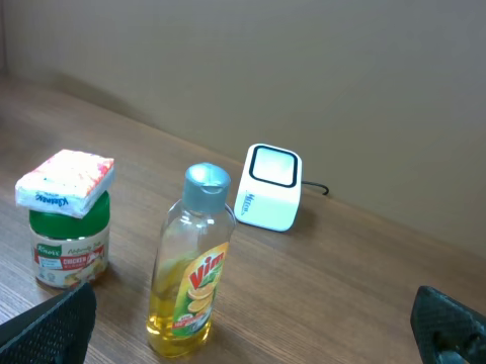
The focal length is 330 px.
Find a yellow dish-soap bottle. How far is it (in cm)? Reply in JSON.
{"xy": [199, 223], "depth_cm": 22.6}
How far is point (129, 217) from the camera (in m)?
0.43
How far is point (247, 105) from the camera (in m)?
0.65
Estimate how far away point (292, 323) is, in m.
0.34
